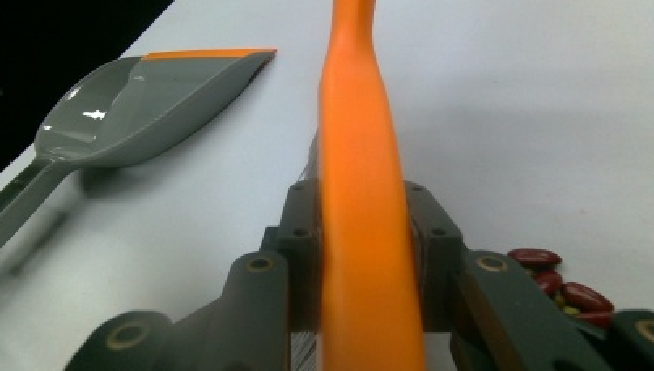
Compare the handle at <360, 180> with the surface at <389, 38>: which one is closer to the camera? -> The handle at <360, 180>.
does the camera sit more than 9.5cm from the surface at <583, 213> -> Yes.
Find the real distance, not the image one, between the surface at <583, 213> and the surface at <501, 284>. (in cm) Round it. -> 8cm.
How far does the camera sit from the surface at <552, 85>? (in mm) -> 154mm.
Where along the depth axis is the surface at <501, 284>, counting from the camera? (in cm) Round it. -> 6cm.
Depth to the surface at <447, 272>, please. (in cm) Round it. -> 7cm.
